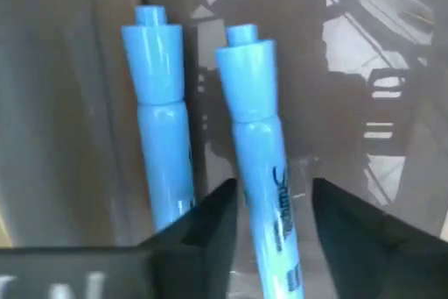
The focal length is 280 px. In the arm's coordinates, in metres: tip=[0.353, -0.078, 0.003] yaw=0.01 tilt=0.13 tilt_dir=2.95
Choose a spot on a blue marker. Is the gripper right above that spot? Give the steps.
Blue marker: pixel (262, 159)
Spot straight below the gripper: (277, 193)
Offset right in the image ~ -0.004 m
Offset up in the image ~ 0.021 m
Image right, in the arm's axes = (cos(yaw), sin(yaw)) = (cos(0.01), sin(0.01)) = (1.000, 0.010)
Image up, in the arm's axes = (-sin(yaw), cos(yaw)) = (-0.010, 1.000)
Move = offset right * image right + offset up * image up = -0.004 * (1.000, 0.010) + 0.021 * (-0.010, 1.000) = (-0.004, 0.021) m
Goal = tip + move = (0.353, -0.078) + (-0.004, 0.021) = (0.349, -0.057) m
Length of the move = sqrt((-0.004)**2 + 0.021**2) = 0.021 m
Lined up (within 0.02 m)? 0.021 >= 0.02, so no
